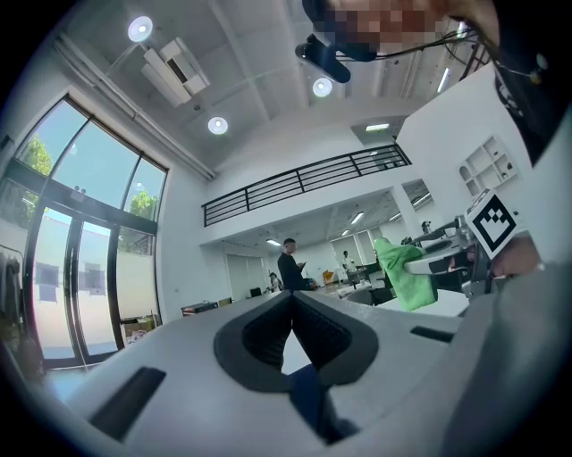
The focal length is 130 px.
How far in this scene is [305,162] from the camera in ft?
10.63

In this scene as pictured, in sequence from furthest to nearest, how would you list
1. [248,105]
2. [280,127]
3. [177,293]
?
[280,127]
[248,105]
[177,293]

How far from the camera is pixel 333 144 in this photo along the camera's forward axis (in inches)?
125.79

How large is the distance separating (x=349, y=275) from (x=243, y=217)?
413.3 cm

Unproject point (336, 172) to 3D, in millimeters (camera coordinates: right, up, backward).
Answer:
(1174, 1302, -3020)

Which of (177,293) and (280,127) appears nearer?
(177,293)

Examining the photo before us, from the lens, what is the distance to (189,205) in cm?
315.0

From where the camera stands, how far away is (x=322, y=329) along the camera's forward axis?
0.07m

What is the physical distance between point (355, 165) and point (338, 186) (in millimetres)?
865

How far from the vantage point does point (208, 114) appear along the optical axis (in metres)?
2.64

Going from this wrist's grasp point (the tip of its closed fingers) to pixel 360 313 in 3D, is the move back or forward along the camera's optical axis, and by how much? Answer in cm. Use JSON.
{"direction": "back", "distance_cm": 4.6}

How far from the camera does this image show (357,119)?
3.08 metres

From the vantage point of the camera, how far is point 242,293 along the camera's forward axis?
408.3cm

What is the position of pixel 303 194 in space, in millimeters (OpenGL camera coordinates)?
(349, 722, -2931)

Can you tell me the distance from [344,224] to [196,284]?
15.793 feet

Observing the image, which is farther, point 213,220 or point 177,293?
point 213,220

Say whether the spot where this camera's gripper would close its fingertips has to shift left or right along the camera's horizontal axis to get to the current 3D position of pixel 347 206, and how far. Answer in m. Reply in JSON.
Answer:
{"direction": "right", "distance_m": 1.577}

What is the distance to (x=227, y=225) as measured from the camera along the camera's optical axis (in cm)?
320.2

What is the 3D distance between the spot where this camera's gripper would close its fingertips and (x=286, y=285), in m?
2.03

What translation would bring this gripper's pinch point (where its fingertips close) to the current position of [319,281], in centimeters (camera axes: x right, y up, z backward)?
(133.7, -228.5, -528.1)

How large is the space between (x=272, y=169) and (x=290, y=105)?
2111mm

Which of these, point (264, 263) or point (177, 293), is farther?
point (264, 263)

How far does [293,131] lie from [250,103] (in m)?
1.45

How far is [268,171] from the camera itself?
3.42 meters

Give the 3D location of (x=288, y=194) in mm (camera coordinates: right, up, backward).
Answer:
(13, 779, -3174)

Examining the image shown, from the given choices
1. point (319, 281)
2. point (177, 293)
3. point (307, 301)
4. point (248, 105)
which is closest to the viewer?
point (307, 301)

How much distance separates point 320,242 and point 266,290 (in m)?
3.00
